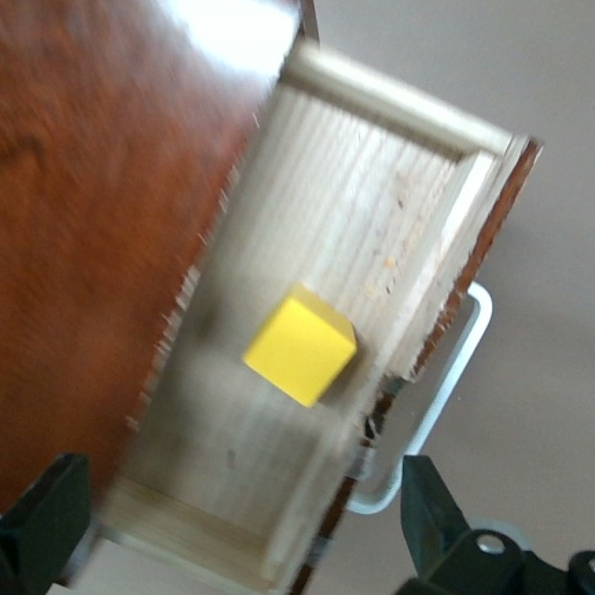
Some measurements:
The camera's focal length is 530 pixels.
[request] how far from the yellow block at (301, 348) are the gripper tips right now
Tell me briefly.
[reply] About 15 cm.
